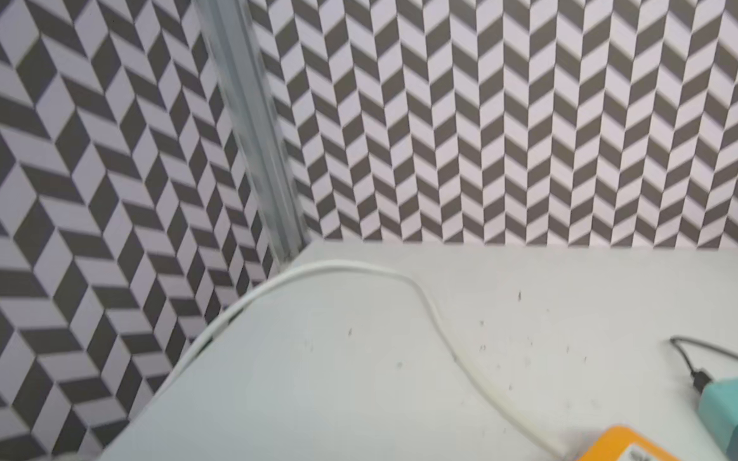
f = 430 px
Depth estimate for point (x=716, y=70), please. Answer in metres. Return JSON.
Answer:
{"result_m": 0.366}
Distance between point (x=709, y=158) and point (x=716, y=70) please
Answer in metres. Return JSON.
Answer:
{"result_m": 0.083}
Tell me how far it is between point (x=495, y=52) and point (x=609, y=26). Answer in metres. Return JSON.
Answer:
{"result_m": 0.113}
How far away from the viewer does point (x=285, y=396) sit (metres)? Return JSON.
Answer:
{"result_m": 0.310}
quick check: point (x=495, y=52) or point (x=393, y=174) closer to cam? Return JSON.
Answer:
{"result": "point (x=495, y=52)"}
What depth would a depth sensor at the camera report for point (x=709, y=158) (metres)? Return JSON.
Answer:
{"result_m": 0.392}
What depth would a depth sensor at the camera report for point (x=365, y=74) (metres)? Return JSON.
Answer:
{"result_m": 0.494}
Judging from the image, how far is point (x=365, y=74) from point (x=393, y=174) (metres)? Return JSON.
Answer:
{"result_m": 0.104}
